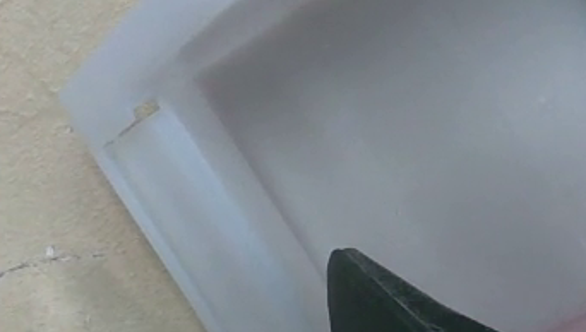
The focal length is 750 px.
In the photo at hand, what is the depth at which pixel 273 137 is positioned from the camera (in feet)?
0.60

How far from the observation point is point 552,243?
0.19 m

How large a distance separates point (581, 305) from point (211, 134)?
0.10m

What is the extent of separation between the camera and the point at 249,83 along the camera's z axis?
0.18 m

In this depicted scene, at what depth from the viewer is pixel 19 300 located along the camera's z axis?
0.607ft

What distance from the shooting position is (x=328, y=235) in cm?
18.6

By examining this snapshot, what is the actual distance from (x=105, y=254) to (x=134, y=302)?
1.4 centimetres

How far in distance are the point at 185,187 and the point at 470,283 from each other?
0.08 m

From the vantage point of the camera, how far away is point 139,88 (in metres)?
0.14

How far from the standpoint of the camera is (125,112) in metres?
0.14

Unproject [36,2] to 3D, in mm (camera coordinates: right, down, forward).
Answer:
(-63, -41, 178)

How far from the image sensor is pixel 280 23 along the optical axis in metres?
0.18

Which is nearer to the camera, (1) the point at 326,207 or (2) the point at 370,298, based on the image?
(2) the point at 370,298

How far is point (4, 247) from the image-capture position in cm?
18.3

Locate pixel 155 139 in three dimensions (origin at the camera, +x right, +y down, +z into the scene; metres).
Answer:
(-0.027, -0.005, 0.143)

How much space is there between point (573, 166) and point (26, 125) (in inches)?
5.20

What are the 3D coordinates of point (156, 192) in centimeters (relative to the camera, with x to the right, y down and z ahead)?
(-2.8, 0.5, 14.8)

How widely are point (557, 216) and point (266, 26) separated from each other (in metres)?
0.08

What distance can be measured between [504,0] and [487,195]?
4.5cm
